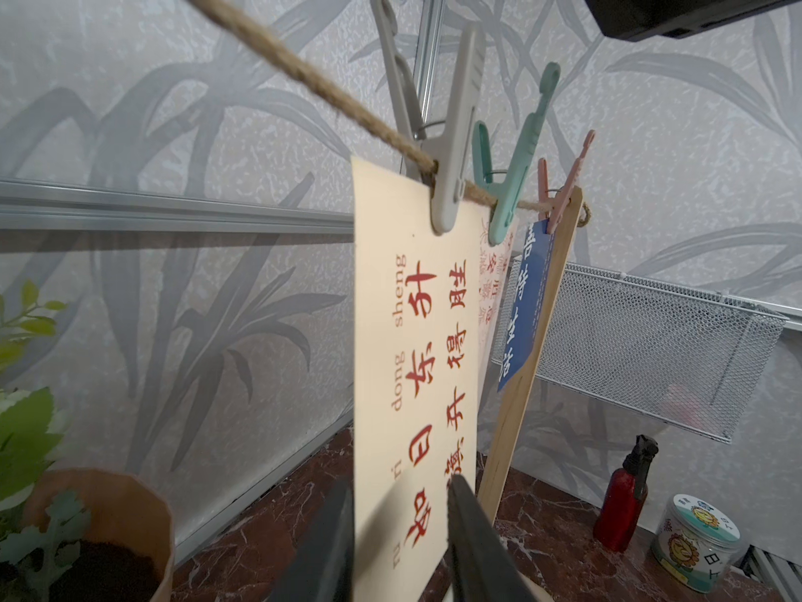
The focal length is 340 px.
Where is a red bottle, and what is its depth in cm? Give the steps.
Pixel: (625, 498)
Edge pixels: (608, 547), (646, 436)
Span in the image = sqrt((646 - 608)^2 + (547 - 436)^2) = 117 px
Real span ≈ 18.2 cm
Distance from the camera = focal length * real span / span in the image = 340 * 18.2 / 117 = 52.9 cm
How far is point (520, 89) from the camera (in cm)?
63.0
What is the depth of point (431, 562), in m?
0.129
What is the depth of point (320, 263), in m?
0.570
